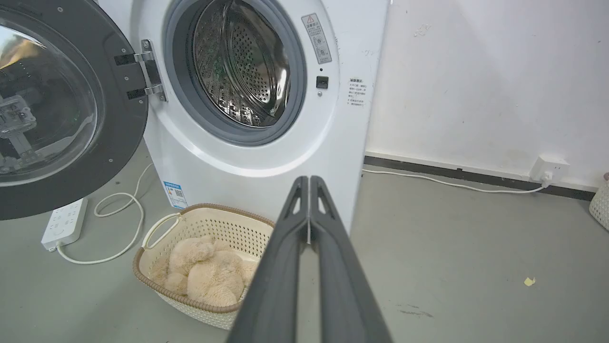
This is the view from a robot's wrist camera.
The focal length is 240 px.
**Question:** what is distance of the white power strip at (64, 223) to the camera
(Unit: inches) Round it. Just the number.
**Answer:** 29

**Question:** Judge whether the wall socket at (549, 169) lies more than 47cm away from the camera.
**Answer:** Yes.

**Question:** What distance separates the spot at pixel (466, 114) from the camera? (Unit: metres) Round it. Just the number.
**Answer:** 0.86

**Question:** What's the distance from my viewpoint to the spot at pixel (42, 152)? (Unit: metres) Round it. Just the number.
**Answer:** 0.41

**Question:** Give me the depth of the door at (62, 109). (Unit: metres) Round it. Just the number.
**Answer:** 0.41

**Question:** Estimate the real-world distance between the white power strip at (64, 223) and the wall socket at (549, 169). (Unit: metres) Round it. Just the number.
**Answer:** 1.72

